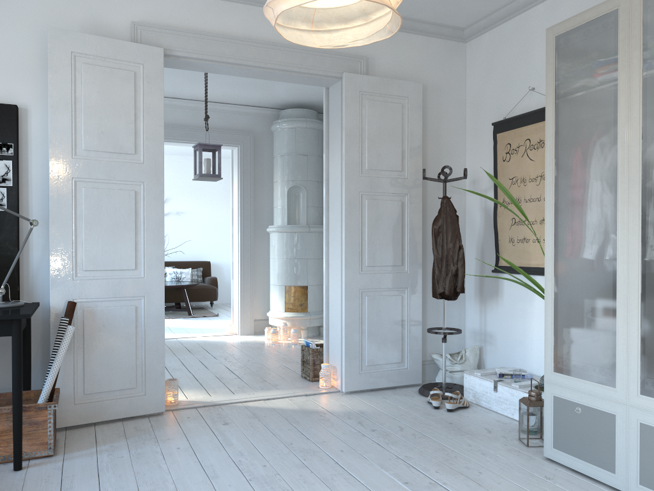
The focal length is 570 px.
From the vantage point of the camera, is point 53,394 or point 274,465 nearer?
point 274,465

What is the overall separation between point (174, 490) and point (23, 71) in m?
2.57

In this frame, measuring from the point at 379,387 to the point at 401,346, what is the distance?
1.13ft

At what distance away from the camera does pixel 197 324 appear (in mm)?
7986

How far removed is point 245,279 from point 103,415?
3.62 m

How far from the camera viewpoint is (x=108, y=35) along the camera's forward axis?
11.7ft

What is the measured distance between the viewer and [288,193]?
676 centimetres

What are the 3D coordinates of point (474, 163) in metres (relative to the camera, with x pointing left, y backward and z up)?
(-1.19, -4.54, 0.74)

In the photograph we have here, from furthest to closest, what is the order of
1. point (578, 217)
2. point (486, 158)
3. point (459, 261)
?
point (578, 217), point (486, 158), point (459, 261)

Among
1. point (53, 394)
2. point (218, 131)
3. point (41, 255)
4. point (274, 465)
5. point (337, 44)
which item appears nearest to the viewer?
point (337, 44)

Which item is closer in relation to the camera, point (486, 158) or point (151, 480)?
point (151, 480)

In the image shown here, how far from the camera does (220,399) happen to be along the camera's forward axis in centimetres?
397

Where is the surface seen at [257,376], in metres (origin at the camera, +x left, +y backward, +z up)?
(0.58, -4.71, -1.01)

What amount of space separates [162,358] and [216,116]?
158 inches

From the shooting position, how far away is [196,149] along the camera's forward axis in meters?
5.21

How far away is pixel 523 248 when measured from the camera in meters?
4.02

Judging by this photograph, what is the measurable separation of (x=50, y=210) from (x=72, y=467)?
1431 mm

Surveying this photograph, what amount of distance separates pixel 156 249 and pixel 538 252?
2554 millimetres

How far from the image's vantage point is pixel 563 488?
252cm

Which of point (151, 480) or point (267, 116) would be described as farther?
point (267, 116)

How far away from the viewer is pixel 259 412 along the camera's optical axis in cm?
371

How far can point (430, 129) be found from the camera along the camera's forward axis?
4.51 metres

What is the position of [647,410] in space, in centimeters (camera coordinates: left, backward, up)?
(-133, -235, -64)
